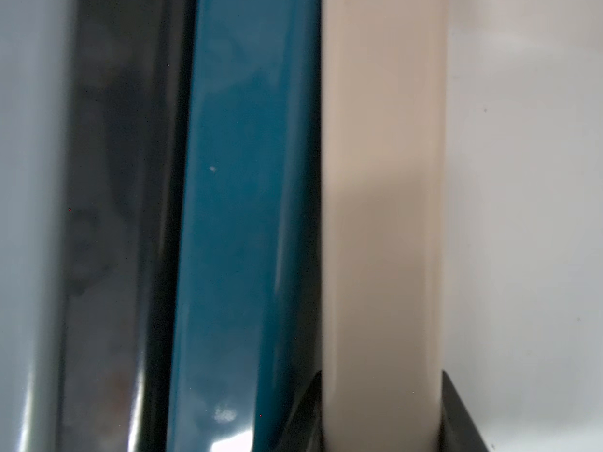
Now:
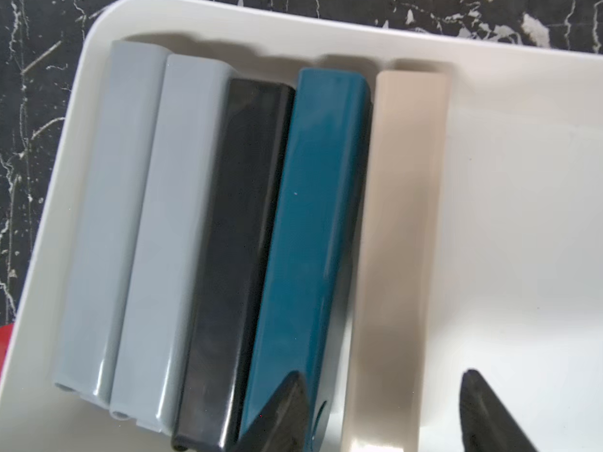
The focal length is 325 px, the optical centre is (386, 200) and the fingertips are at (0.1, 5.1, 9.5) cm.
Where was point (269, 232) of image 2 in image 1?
[174, 231]
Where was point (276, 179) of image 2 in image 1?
[178, 137]
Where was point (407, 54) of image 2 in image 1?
out of view
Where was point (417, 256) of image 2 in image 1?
[413, 272]
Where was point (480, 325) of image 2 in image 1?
[495, 342]
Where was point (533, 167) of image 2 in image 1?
[574, 125]
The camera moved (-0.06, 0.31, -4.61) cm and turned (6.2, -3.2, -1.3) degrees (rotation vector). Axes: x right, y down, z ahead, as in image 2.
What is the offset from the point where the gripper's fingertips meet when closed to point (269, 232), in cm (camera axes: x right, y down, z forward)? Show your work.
Match in image 1: (174, 231)
Lens distortion: small
With the camera's turn undone = (174, 231) rotated by (-6.2, 3.2, 1.3) degrees = (195, 261)
Disparity in x = 195 − 269 = -74 px
Pixels from centre = 195 − 386 = -191 px
Depth = (focal length × move right − pixels from centre × move ahead) / disparity = (325 × (-0.06) − (-191) × (-4.61)) / (-74) = (-19.5 − 880.51) / (-74) = -900.01 / (-74) = 12.2 cm
Right of the camera = (x − centre x) × depth / focal length = (269 − 386) × 12.2 / 325 = -4.4 cm
Down from the camera = (y − centre y) × depth / focal length = (232 − 200) × 12.2 / 325 = 1.2 cm
From the fingertips = (right, down, depth) − fingertips = (-4.4, 1.2, 12.2) − (0.1, 5.1, 9.5) = (-4.5, -3.9, 2.7) cm
Would the fingertips close on that exact spot? no
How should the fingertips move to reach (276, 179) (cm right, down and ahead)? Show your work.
Match in image 1: (178, 137)
Lens distortion: small
With the camera's turn undone = (178, 137) rotated by (-6.2, 3.2, 1.3) degrees = (207, 170)
Disparity in x = 207 − 276 = -69 px
Pixels from centre = 207 − 386 = -179 px
Depth = (focal length × move right − pixels from centre × move ahead) / disparity = (325 × (-0.06) − (-179) × (-4.61)) / (-69) = (-19.5 − 825.19) / (-69) = -844.69 / (-69) = 12.2 cm
Right of the camera = (x − centre x) × depth / focal length = (276 − 386) × 12.2 / 325 = -4.1 cm
Down from the camera = (y − centre y) × depth / focal length = (179 − 200) × 12.2 / 325 = -0.8 cm
From the fingertips = (right, down, depth) − fingertips = (-4.1, -0.8, 12.2) − (0.1, 5.1, 9.5) = (-4.2, -5.9, 2.7) cm
Would the fingertips close on that exact spot? no
